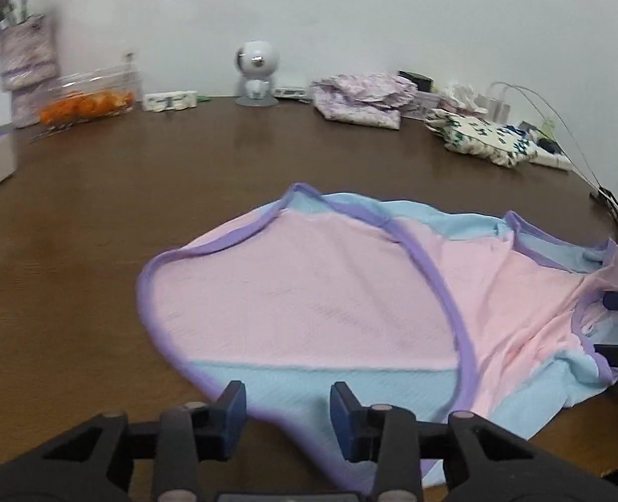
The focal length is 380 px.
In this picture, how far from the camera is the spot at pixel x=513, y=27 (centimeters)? Close to 66.2 centimeters.
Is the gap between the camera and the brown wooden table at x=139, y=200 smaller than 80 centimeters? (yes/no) yes
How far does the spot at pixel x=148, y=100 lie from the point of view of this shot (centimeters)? It's roughly 61.7 centimeters from the lens.
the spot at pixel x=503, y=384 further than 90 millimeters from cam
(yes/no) yes
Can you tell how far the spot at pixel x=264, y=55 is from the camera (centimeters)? It's roughly 61.7 centimeters from the lens.
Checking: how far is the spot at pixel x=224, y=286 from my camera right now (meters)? Roughly 0.259 meters.
